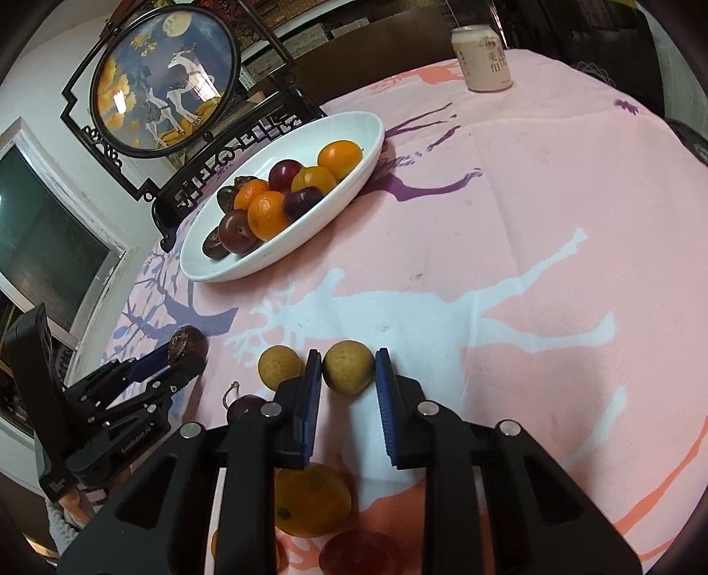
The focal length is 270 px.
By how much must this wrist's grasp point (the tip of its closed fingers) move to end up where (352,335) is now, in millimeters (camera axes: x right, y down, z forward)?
(0, -11, 16)

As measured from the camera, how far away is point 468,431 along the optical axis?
0.068 metres

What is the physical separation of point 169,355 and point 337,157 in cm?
21.7

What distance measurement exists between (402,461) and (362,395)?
5.9 cm

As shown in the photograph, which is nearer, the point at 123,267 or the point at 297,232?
the point at 297,232

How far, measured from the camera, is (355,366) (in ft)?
0.378

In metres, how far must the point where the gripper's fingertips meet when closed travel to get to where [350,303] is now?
0.040

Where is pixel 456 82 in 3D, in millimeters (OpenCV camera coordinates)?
(155, -303, 292)

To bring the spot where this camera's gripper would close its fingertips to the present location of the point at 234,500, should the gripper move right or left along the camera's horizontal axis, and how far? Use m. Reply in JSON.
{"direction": "left", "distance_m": 0.027}

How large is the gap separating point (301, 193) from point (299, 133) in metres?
0.208

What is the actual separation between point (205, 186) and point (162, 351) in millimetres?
389

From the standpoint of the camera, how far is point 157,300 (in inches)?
13.00

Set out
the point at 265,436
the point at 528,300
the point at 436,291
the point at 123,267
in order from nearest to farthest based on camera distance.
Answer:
1. the point at 265,436
2. the point at 528,300
3. the point at 436,291
4. the point at 123,267

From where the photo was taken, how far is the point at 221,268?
0.244 m

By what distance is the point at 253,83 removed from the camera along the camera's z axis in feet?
2.982

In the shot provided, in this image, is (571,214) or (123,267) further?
(123,267)

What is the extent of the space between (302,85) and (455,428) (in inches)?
48.71

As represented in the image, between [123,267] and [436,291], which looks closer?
[436,291]

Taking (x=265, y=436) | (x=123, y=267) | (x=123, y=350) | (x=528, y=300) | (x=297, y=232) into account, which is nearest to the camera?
(x=265, y=436)

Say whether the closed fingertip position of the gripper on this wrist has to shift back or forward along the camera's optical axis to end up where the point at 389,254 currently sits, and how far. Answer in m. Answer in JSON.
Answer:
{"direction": "forward", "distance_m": 0.036}

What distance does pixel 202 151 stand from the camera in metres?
0.401

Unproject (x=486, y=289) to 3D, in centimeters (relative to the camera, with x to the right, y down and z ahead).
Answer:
(6.6, 0.1, 12.1)

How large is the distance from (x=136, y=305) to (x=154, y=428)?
15.77 inches

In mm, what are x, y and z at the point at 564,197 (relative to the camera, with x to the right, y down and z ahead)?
(130, -55, 120)

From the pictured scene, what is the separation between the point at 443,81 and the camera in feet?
1.022

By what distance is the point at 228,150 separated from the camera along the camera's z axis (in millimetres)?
417

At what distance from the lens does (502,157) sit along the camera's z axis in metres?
0.162
